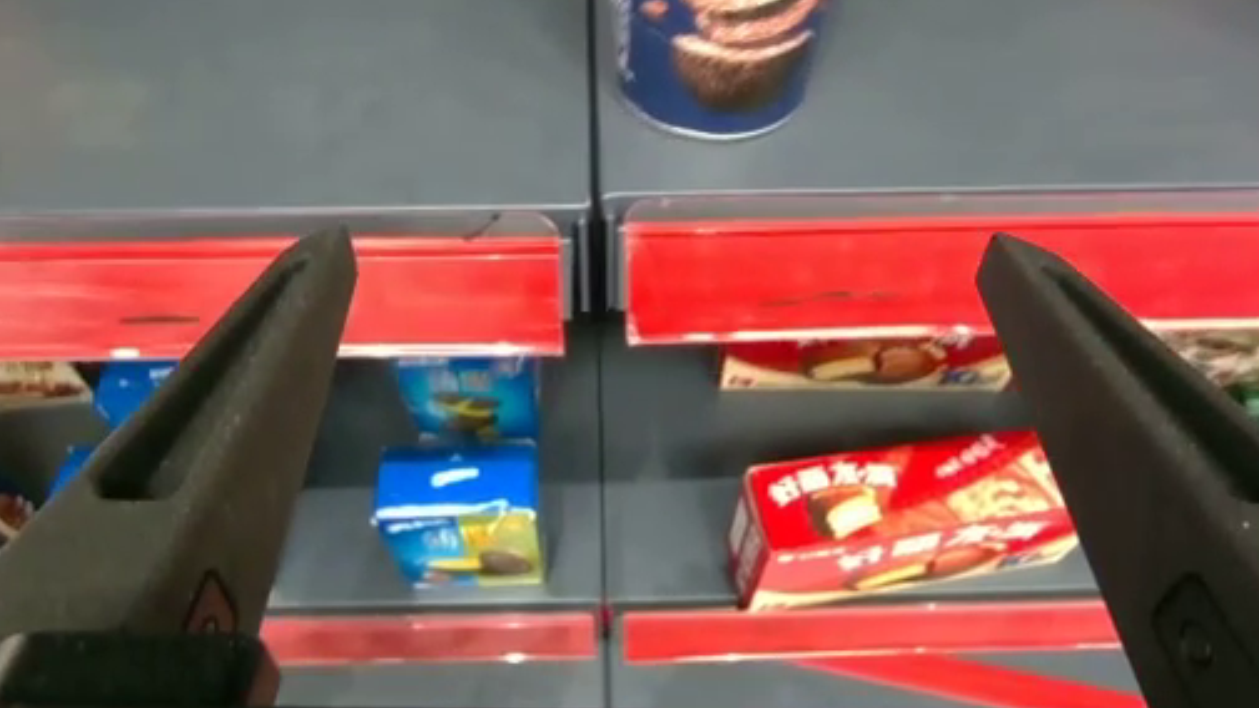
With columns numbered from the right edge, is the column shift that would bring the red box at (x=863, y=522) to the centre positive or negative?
positive
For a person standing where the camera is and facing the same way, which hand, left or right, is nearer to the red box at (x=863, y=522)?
right
